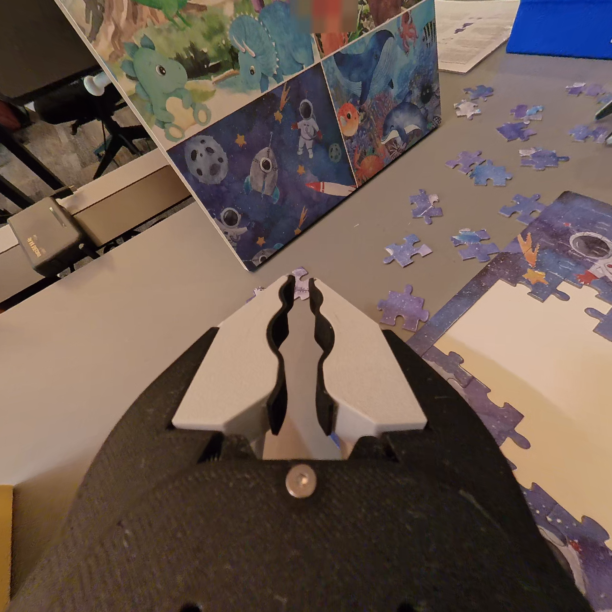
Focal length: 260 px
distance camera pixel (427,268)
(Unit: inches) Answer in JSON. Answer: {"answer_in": 8.6}
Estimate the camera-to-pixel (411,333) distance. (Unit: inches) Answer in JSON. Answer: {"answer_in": 7.6}
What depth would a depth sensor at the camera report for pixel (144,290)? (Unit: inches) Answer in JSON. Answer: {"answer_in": 10.1}
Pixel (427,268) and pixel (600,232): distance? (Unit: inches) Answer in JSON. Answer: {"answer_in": 5.4}
